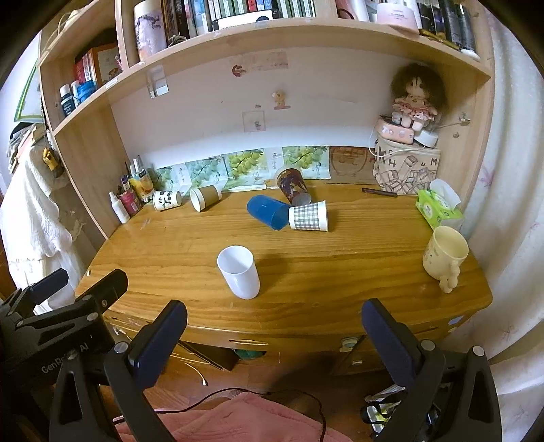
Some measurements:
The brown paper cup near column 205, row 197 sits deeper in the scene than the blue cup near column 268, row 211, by 10.3 centimeters.
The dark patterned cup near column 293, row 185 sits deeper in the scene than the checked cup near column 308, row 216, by 8.1 centimeters.
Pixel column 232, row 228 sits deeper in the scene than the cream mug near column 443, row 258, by 23.5 centimeters.
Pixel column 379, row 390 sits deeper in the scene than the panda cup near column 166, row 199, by 10.1 centimeters.
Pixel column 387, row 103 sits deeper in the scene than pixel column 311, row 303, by 12.5 centimeters.
